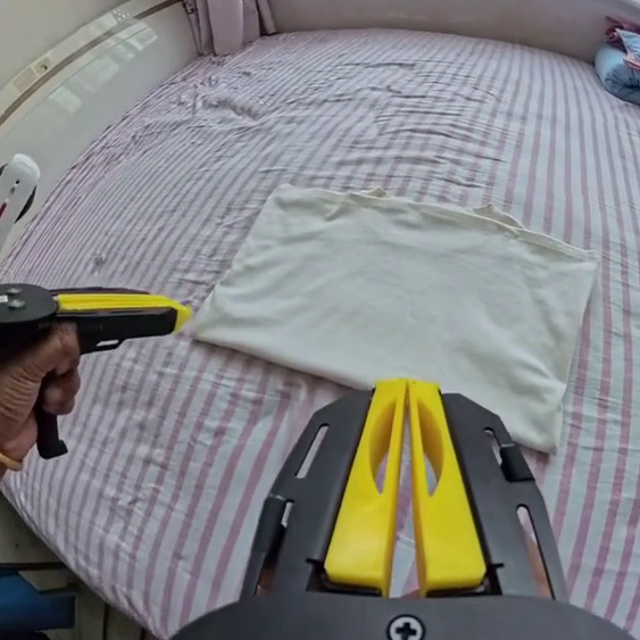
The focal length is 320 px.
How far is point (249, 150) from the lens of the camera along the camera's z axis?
0.709 meters

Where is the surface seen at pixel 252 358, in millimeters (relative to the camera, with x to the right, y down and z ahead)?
(-91, 49, 429)

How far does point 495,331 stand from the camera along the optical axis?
0.337 meters

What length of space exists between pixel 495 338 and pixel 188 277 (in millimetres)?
492

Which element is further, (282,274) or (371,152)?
(371,152)

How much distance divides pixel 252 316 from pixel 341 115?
1.802ft

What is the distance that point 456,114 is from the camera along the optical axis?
603mm

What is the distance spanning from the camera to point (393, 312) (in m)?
0.391

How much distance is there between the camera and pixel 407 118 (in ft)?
2.068

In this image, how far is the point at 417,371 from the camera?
0.337 meters

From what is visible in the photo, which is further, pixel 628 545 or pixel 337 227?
pixel 337 227

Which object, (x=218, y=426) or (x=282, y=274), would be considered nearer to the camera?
(x=218, y=426)

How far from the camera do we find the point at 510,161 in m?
0.498

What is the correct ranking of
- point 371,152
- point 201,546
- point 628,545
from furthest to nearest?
point 371,152 > point 201,546 > point 628,545

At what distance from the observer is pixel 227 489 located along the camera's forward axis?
1.156 ft

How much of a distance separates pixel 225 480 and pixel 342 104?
2.750ft

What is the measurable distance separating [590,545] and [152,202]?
3.287 ft

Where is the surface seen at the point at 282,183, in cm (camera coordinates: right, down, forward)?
(-8.1, -26.2, 60.7)

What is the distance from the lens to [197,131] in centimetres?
86.2

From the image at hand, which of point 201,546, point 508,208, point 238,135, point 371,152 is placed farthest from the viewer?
point 238,135

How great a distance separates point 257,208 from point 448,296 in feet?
1.278

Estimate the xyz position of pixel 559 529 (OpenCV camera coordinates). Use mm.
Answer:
(245, 216, 217)

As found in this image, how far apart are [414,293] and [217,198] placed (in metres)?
0.466
